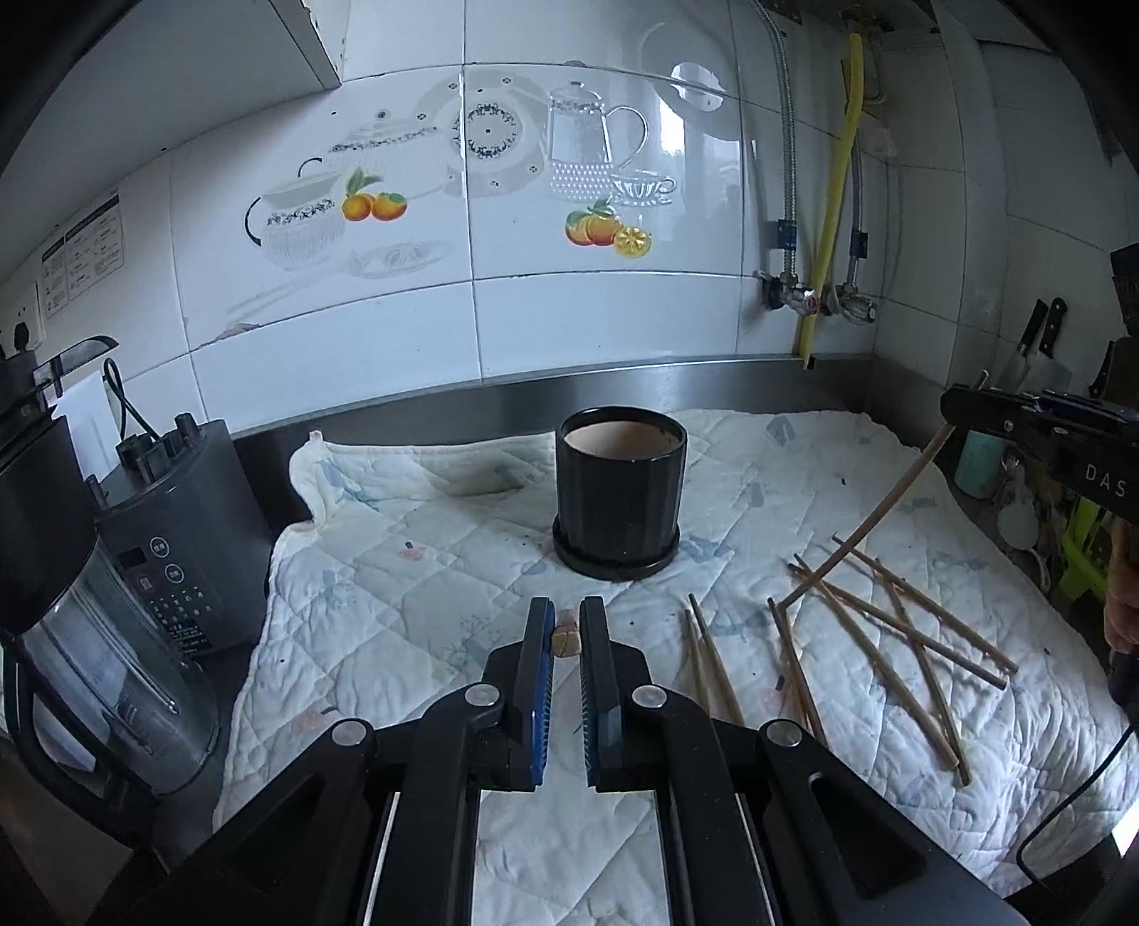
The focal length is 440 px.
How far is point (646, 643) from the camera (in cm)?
29.7
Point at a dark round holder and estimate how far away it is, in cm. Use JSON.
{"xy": [638, 461], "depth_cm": 30.3}
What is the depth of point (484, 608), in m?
0.33
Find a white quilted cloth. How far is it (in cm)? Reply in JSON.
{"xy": [421, 560], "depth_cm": 37.5}
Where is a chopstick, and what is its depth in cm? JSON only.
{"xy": [848, 622], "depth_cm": 28.7}
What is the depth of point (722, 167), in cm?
39.4
